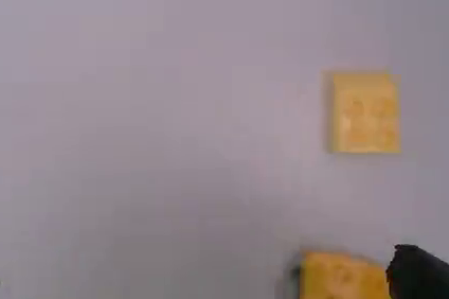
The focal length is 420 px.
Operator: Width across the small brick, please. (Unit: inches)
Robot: 1.5 inches
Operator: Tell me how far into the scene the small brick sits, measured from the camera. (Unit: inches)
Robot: 8.8 inches
